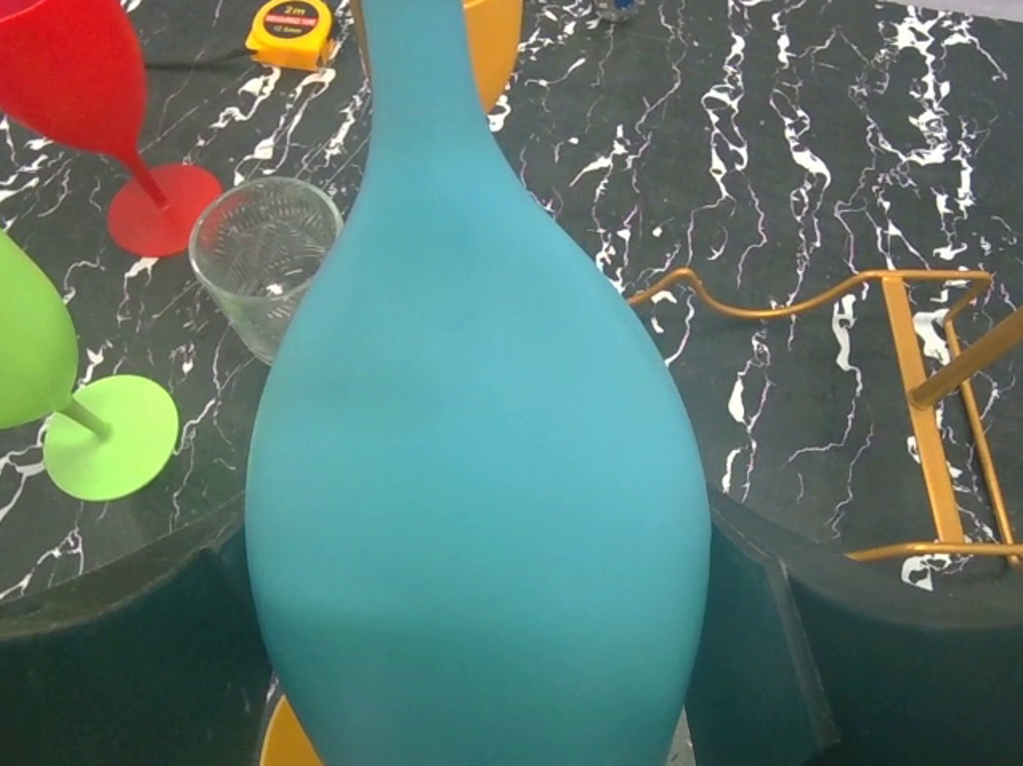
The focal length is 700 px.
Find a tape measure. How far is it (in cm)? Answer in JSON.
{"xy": [291, 40], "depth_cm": 48.8}
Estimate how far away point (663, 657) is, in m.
0.090
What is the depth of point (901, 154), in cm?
46.4
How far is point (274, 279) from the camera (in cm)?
34.7
